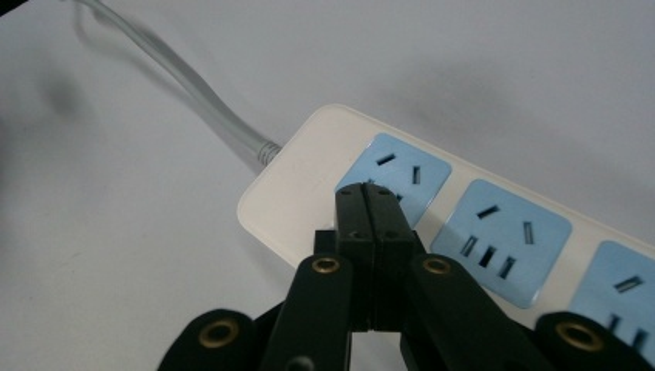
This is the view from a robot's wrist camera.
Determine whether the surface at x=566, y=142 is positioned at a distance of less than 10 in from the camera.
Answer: yes
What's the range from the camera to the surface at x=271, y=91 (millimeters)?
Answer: Around 209 mm.
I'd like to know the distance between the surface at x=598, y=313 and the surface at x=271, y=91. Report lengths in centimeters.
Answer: Approximately 18.5 cm.
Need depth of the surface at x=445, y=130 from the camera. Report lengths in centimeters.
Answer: Somewhere near 16.8 cm.
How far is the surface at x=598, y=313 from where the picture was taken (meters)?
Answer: I'd say 0.096 m.
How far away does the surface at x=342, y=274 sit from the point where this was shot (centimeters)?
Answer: 6.8 cm.
